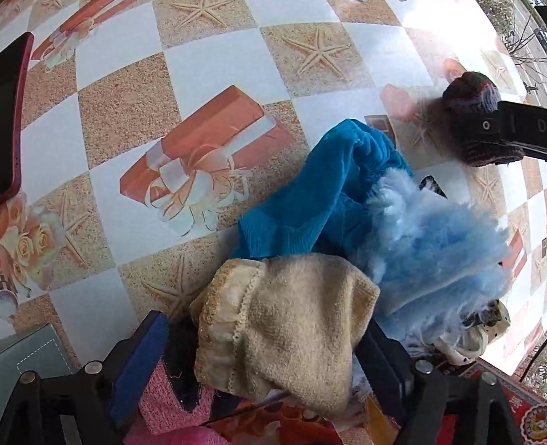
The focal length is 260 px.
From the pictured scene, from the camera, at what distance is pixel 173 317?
13.9 centimetres

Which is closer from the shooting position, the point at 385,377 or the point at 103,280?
the point at 385,377

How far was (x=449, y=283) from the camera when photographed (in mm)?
79

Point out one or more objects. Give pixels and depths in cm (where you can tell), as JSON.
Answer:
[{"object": "grey open box", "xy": [7, 374]}, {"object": "teal sock", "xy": [318, 193], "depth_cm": 9.9}, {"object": "beige sock", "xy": [285, 328], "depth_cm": 8.6}, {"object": "red carton", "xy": [533, 421]}, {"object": "pink sock", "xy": [163, 400], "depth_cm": 9.5}]

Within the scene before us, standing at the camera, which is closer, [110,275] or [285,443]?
[285,443]

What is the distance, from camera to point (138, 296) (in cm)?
13.5

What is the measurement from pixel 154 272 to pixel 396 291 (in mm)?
126

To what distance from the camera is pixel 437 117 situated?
0.163 metres

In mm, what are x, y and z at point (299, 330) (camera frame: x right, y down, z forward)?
(10, 38, 86)

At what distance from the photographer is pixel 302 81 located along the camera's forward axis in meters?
0.147

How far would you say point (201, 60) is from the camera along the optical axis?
13.6 centimetres

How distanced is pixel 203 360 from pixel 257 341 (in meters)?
0.025

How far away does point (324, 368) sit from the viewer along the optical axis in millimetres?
82

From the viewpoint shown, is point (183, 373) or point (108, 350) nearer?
point (183, 373)

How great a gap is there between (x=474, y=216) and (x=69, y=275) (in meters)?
0.220

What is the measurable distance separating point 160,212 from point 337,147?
0.100 metres

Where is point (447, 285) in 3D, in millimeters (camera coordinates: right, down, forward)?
(66, 22, 79)

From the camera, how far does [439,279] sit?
0.267ft
